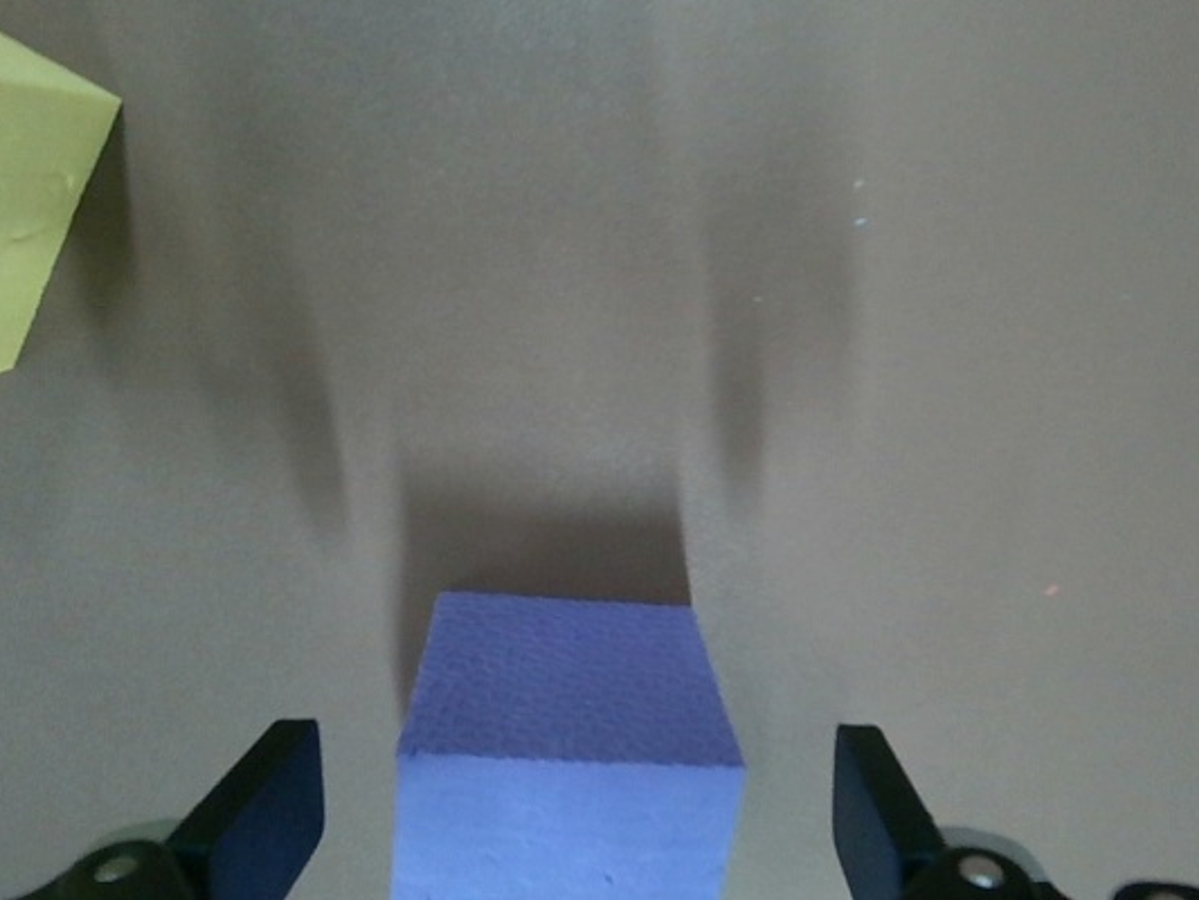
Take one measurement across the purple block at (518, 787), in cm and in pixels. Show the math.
True size ≈ 5.9 cm
Edges: (399, 782), (739, 798)
Apparent size = √((739 - 399)² + (798 - 782)²) = 340 px
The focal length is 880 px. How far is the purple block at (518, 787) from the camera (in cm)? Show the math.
Distance = focal length · true size / apparent size = 880 · 5.9 / 340 = 15.3 cm
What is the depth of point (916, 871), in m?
0.111
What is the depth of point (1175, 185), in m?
0.191
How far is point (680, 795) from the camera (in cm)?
15.3
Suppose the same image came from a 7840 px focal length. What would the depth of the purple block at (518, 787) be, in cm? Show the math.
Distance = focal length · true size / apparent size = 7840 · 5.9 / 340 = 136.0 cm
